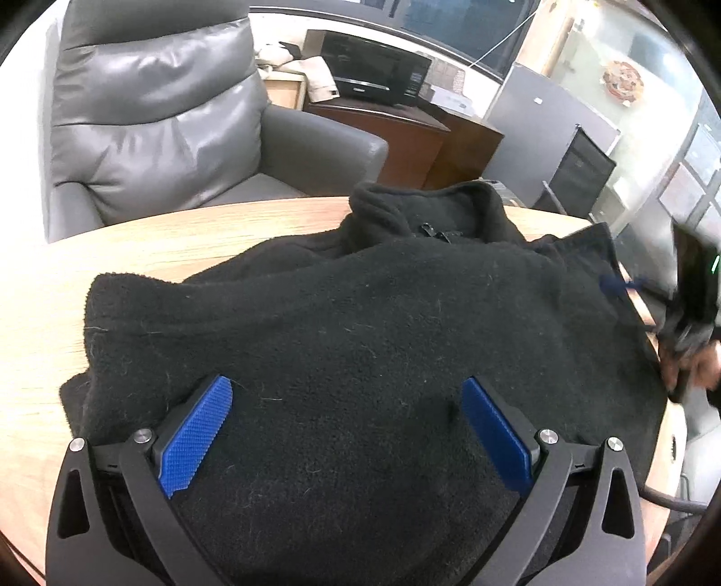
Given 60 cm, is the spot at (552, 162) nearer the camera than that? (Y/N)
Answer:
N.
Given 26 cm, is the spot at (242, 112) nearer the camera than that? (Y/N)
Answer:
N.
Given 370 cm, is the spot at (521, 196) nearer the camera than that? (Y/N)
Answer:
Y.
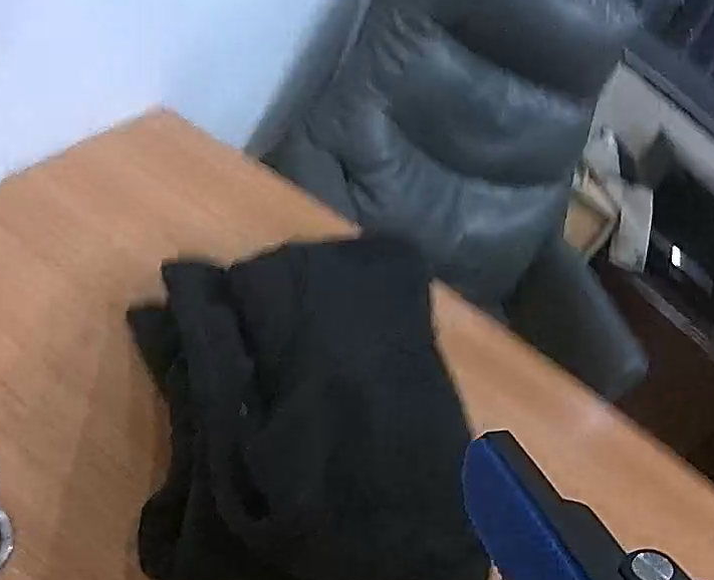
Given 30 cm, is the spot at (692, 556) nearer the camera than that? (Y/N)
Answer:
N.
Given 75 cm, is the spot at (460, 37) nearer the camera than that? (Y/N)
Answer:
N.
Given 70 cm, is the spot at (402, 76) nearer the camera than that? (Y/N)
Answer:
N.
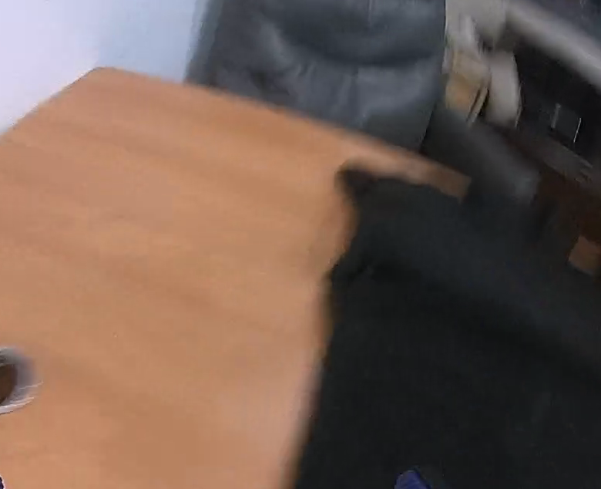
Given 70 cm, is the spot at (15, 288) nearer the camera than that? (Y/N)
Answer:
Y.
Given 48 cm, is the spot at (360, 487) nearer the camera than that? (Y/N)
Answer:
Y.
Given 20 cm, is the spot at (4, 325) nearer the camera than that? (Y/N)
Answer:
N.
